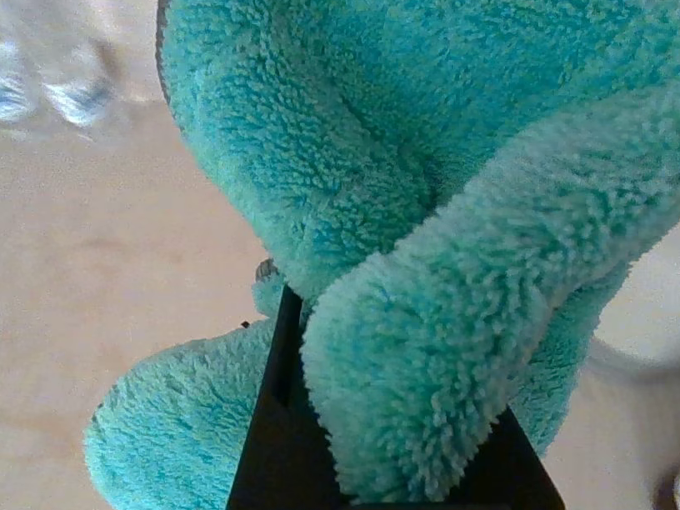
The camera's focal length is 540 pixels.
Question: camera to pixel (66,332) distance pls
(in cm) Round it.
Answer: 46

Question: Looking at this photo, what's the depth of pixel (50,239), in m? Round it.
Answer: 0.52

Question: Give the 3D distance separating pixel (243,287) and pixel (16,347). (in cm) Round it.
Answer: 21

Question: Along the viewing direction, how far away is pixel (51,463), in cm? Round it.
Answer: 41

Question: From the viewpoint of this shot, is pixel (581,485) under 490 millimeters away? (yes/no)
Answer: Yes.

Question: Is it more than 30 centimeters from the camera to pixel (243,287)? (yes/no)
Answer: Yes.

